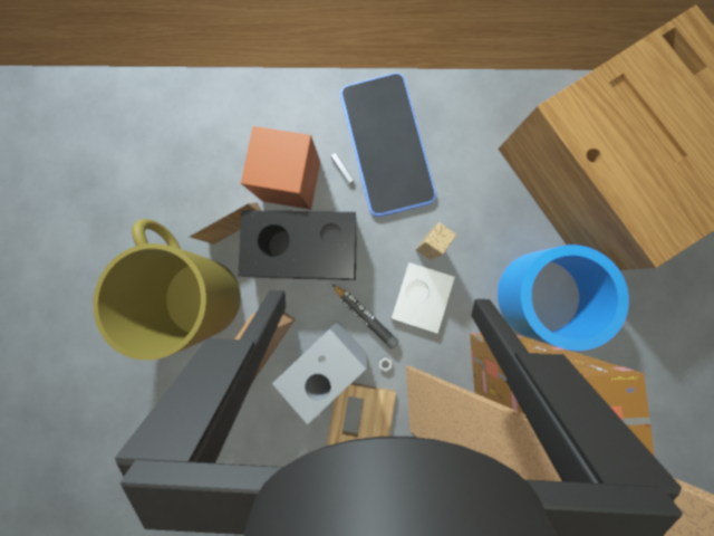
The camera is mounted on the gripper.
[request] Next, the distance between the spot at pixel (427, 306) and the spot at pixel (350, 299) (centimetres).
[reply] 8.1 cm
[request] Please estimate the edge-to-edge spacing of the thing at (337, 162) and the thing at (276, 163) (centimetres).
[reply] 1.2 cm
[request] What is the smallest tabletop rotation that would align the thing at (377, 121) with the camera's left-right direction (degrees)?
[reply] 76°
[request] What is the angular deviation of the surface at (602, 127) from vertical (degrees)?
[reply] 90°
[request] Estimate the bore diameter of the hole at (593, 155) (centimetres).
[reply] 1.2 cm
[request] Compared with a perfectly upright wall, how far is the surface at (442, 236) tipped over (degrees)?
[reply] 90°
